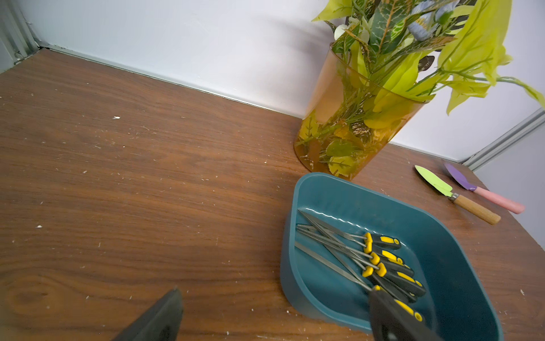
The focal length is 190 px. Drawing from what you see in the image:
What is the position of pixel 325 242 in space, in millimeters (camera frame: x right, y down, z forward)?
(73, 75, 267)

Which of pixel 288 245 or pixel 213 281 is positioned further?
pixel 213 281

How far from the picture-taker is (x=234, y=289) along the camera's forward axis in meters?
0.203

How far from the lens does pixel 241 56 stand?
396 millimetres

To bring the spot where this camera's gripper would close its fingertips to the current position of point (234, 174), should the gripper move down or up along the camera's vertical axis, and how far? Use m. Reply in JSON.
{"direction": "up", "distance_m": 0.065}

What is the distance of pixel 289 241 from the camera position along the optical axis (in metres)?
0.180

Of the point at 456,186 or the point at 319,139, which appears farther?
the point at 456,186

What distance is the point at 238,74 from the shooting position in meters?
0.419

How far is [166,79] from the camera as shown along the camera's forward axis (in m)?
0.403

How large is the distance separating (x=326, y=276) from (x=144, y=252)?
21.1 centimetres

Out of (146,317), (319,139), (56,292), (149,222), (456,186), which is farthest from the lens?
(456,186)

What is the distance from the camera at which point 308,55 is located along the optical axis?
40.2 centimetres

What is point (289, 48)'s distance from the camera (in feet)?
1.284

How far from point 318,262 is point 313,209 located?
0.241ft

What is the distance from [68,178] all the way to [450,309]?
0.489 metres

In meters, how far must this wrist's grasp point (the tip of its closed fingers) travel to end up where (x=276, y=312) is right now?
0.132

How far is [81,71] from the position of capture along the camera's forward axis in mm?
336

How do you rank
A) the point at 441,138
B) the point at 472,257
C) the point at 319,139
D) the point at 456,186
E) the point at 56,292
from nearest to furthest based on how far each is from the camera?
the point at 56,292 < the point at 319,139 < the point at 472,257 < the point at 456,186 < the point at 441,138

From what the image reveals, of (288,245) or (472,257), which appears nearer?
(288,245)

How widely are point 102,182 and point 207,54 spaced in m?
0.303

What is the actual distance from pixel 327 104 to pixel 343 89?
36 mm

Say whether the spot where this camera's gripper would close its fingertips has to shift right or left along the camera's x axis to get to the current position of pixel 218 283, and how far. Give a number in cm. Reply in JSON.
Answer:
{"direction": "left", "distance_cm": 5.7}

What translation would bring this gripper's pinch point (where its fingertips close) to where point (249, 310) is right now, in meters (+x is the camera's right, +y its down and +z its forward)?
(-0.024, 0.070, 0.101)

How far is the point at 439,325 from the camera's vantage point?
24.4cm

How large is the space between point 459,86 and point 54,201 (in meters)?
0.479

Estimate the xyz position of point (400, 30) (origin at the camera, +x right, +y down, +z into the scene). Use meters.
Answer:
(0.154, -0.175, 0.232)

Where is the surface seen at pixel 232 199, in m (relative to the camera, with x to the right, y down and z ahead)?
(-0.057, 0.021, 0.269)
